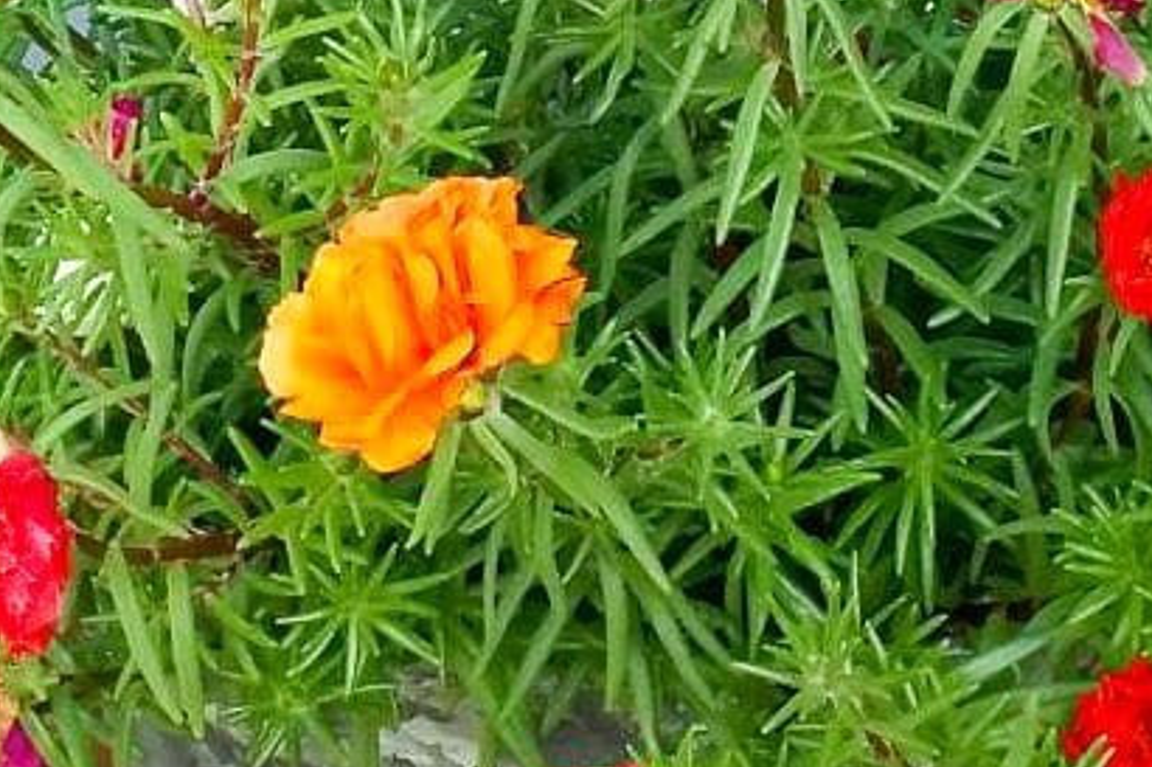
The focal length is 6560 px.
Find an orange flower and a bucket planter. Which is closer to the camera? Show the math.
Orange flower: at (417, 318), depth ≈ 104.7 cm
Bucket planter: at (715, 296), depth ≈ 118.8 cm
Comparison: 104.7 < 118.8
Closer: orange flower
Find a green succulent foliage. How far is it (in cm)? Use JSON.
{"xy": [740, 161], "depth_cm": 113.7}
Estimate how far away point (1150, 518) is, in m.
1.17
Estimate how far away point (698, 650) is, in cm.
118.6
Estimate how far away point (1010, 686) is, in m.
1.18
